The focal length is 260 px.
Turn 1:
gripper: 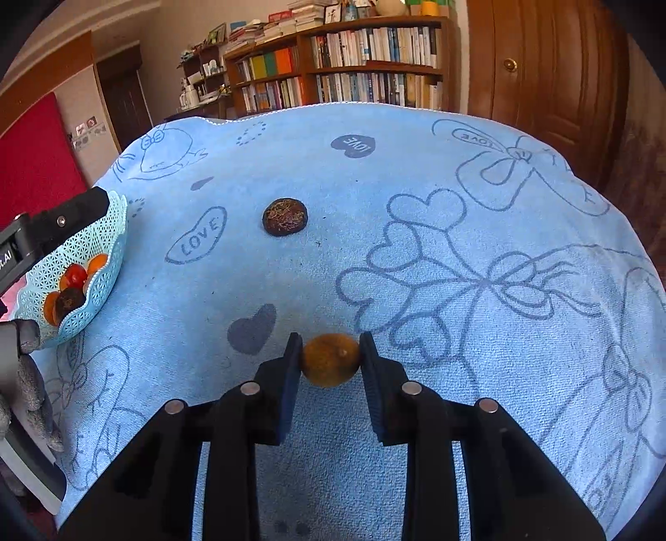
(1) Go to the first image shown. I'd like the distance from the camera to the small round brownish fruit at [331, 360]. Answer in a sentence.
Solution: The estimated depth of the small round brownish fruit at [331, 360] from the camera is 0.102 metres.
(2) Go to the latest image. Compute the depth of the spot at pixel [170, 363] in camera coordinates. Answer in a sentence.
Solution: The camera is separated from the spot at pixel [170, 363] by 0.143 metres.
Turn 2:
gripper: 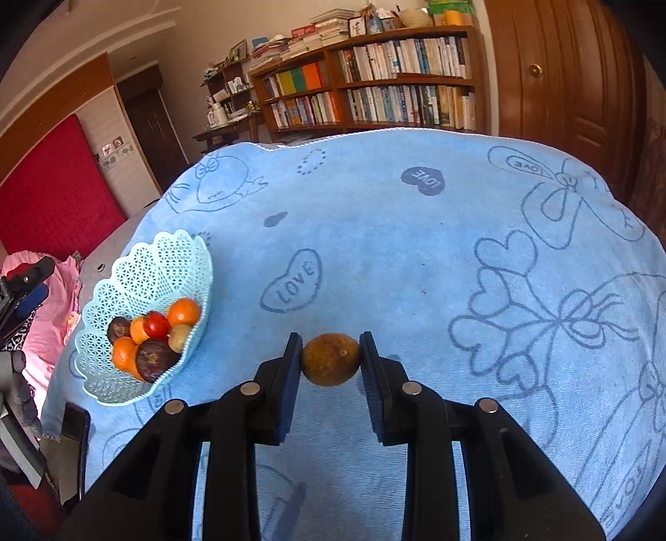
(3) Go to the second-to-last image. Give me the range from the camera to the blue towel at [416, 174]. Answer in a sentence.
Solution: Relative to the camera, the blue towel at [416, 174] sits at a depth of 0.254 metres.
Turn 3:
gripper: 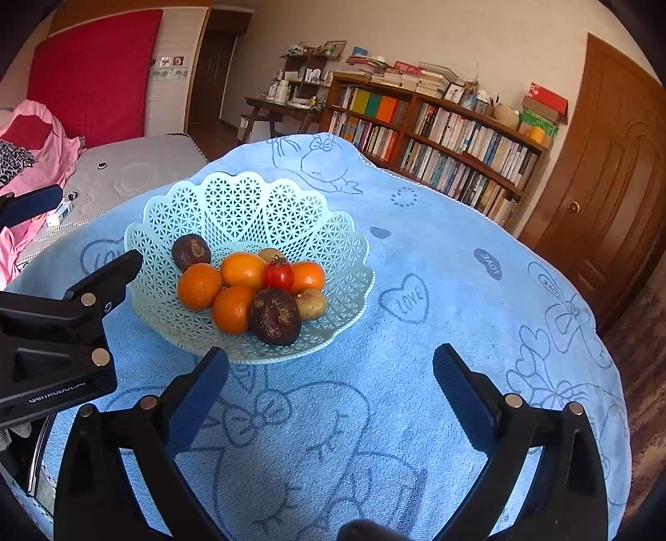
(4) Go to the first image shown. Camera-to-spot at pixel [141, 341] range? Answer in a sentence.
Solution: Looking through the camera, the spot at pixel [141, 341] is about 0.156 metres away.
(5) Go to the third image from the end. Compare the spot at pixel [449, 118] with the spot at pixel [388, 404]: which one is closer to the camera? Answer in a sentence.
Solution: Comparing the spot at pixel [449, 118] and the spot at pixel [388, 404], the smaller distance from the camera belongs to the spot at pixel [388, 404].
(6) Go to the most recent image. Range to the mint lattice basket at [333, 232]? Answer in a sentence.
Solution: The depth of the mint lattice basket at [333, 232] is 0.270 metres.
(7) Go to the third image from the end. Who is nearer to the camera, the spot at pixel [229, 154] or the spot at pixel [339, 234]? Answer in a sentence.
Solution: Comparing the spot at pixel [229, 154] with the spot at pixel [339, 234], the nearer to the camera is the spot at pixel [339, 234].
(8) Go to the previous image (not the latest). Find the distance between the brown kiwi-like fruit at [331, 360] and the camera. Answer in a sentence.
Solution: The camera is separated from the brown kiwi-like fruit at [331, 360] by 0.102 metres.
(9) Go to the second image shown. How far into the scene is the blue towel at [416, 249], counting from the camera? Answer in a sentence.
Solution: Relative to the camera, the blue towel at [416, 249] sits at a depth of 0.246 metres.
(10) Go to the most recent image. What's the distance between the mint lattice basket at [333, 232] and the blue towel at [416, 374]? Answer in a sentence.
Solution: Between the mint lattice basket at [333, 232] and the blue towel at [416, 374], the distance is 0.165 metres.
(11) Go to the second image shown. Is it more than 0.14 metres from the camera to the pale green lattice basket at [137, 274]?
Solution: yes
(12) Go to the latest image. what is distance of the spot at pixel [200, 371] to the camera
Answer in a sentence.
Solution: Relative to the camera, the spot at pixel [200, 371] sits at a depth of 0.081 metres.
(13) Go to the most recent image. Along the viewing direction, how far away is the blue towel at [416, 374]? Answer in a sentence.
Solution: The blue towel at [416, 374] is at a depth of 0.207 metres.
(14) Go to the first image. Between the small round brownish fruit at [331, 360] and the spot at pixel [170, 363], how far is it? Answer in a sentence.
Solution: A straight line from the spot at pixel [170, 363] to the small round brownish fruit at [331, 360] would be 0.121 metres long.
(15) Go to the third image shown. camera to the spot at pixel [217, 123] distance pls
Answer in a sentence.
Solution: The distance from the camera to the spot at pixel [217, 123] is 4.011 metres.
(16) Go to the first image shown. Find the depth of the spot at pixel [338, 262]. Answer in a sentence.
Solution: The spot at pixel [338, 262] is at a depth of 0.186 metres.
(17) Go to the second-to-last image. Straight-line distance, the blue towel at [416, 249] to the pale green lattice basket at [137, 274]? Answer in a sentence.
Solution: distance from the blue towel at [416, 249] to the pale green lattice basket at [137, 274] is roughly 0.350 metres
